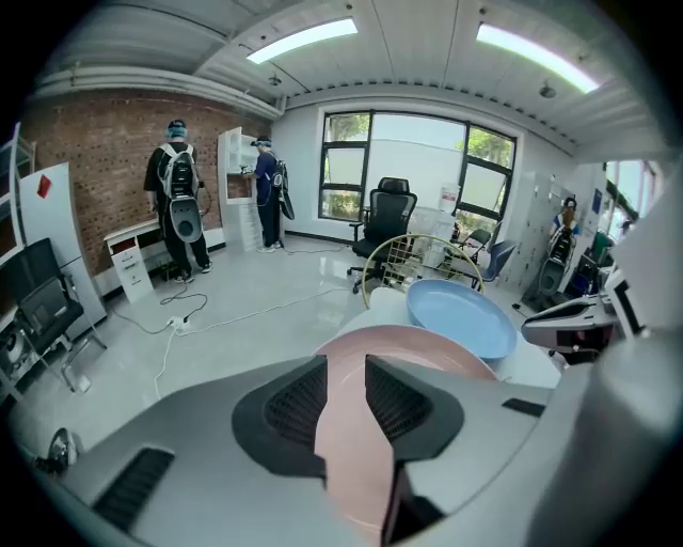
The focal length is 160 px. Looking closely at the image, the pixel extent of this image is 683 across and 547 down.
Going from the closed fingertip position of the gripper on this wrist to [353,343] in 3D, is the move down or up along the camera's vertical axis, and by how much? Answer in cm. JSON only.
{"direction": "down", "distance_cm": 4.1}

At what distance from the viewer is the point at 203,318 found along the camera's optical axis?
39.94 inches

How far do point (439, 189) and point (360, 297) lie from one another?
2353mm

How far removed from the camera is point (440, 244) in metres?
2.111

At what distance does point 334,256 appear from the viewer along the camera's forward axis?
2.418 metres

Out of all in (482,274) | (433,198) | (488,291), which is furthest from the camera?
(433,198)

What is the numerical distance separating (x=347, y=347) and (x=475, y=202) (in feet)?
10.805

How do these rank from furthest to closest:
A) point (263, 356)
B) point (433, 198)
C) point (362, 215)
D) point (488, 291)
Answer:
point (362, 215)
point (433, 198)
point (488, 291)
point (263, 356)

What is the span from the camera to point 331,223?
3066mm

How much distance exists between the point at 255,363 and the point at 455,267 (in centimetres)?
173.4

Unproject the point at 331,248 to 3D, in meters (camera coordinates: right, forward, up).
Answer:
(-0.222, 2.755, 0.480)

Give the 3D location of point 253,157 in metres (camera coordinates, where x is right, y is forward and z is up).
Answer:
(-1.559, 2.191, 2.041)

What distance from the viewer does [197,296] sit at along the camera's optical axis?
1232 millimetres

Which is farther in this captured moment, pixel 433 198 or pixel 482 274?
pixel 433 198

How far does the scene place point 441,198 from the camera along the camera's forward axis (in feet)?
6.517

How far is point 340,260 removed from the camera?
231.9cm

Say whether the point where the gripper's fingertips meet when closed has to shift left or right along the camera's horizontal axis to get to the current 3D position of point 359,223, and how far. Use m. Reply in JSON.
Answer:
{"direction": "right", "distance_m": 0.141}

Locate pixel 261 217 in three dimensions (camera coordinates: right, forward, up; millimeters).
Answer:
(-1200, 2134, 859)

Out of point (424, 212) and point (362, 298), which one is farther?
point (424, 212)

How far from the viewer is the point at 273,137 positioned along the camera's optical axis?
2593 mm

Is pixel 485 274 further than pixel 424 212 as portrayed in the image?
No

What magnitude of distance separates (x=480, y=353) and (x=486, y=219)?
321.4cm

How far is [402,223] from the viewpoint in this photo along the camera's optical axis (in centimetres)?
158.7

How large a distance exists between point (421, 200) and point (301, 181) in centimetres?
227.4

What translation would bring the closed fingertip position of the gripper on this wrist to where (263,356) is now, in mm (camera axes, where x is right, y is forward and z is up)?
(-498, 748, -431)

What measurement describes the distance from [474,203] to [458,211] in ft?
1.067

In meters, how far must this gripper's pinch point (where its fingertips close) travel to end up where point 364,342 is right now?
0.120
